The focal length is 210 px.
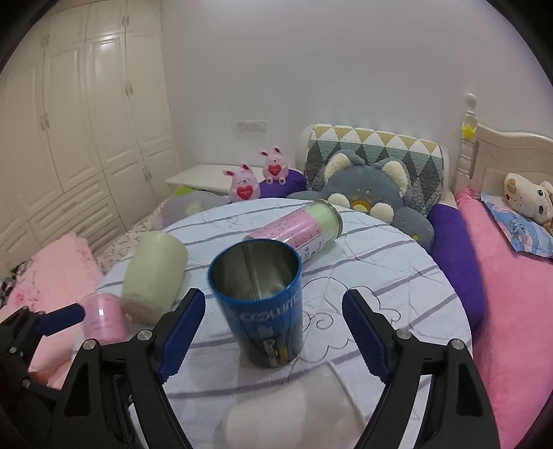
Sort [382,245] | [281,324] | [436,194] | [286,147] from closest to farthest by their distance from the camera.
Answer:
1. [281,324]
2. [382,245]
3. [436,194]
4. [286,147]

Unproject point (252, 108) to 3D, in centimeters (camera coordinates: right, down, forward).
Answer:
(-12.9, -80.9, 117.3)

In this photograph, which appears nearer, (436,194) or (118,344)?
(118,344)

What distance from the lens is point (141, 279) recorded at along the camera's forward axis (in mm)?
202

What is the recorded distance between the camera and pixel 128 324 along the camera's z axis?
210 mm

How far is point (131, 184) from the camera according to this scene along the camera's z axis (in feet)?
4.908

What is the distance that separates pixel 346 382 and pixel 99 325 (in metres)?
0.250

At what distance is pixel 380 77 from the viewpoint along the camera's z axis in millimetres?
699

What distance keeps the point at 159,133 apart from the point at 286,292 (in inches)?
78.86

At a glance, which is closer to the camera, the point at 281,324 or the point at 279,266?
the point at 281,324

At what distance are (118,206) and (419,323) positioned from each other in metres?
1.954

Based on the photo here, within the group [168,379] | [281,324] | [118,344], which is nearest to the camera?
[118,344]

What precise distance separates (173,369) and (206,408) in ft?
0.403

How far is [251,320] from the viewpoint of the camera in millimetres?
127

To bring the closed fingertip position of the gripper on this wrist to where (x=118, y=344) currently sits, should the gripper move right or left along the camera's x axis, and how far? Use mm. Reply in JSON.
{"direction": "left", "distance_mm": 66}

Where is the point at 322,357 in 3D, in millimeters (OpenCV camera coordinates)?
(47, 116, 175)

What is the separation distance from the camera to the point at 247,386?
159 mm

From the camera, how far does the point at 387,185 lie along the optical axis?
707 mm

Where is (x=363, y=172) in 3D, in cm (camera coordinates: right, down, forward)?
(35.3, -24.7, 75.0)

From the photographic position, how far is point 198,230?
1.254 ft

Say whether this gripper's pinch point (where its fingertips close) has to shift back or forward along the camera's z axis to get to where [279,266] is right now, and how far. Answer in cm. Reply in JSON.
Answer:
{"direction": "forward", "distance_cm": 3.2}

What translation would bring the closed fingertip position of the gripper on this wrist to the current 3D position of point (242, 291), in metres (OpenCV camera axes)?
(-0.025, 0.008, 0.038)

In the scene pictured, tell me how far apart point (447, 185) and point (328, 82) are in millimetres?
761

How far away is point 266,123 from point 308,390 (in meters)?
1.348

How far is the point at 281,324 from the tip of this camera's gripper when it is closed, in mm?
24

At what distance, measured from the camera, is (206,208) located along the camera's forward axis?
106.8 centimetres

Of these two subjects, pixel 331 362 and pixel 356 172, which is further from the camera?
pixel 356 172
